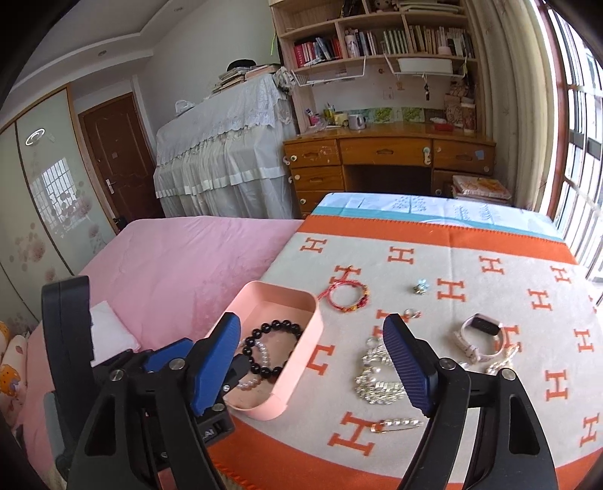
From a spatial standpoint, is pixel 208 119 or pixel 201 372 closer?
pixel 201 372

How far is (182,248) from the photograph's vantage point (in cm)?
87.4

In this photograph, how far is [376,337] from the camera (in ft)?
0.917

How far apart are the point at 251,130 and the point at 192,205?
2.956 feet

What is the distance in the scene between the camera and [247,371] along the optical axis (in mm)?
164

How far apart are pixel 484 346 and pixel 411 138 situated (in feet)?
3.473

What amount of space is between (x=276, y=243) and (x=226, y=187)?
41.15 inches

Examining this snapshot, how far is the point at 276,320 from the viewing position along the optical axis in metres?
0.317

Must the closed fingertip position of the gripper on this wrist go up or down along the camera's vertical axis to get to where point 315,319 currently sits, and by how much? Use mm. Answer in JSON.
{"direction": "down", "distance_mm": 37}

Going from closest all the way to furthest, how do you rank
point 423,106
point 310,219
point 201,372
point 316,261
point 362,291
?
point 201,372 → point 362,291 → point 316,261 → point 310,219 → point 423,106

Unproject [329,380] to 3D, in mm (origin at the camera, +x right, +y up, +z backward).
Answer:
(21, -144, -247)

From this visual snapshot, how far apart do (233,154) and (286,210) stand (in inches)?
21.08

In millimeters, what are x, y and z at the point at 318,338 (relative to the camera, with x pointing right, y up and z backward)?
(8, -105, -294)

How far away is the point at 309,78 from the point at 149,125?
8.023ft

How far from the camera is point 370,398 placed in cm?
21.7

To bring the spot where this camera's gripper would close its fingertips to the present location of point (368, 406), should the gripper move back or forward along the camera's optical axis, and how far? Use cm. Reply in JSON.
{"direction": "forward", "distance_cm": 8.2}

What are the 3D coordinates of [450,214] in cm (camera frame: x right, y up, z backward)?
(32.2, 10.5, -46.3)

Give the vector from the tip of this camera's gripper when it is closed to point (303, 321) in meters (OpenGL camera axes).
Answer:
(-0.014, -0.053, -0.195)

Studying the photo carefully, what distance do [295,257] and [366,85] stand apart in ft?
5.017

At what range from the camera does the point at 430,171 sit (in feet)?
3.476

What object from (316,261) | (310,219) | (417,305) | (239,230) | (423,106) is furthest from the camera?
(423,106)

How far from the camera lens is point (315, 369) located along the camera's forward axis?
26.3 cm

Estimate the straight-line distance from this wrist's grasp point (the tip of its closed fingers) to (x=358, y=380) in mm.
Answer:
157

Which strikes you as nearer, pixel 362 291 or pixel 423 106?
pixel 362 291

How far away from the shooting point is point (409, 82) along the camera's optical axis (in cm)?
112.1

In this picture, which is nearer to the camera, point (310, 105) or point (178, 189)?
point (310, 105)

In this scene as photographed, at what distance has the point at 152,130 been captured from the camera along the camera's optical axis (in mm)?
2205
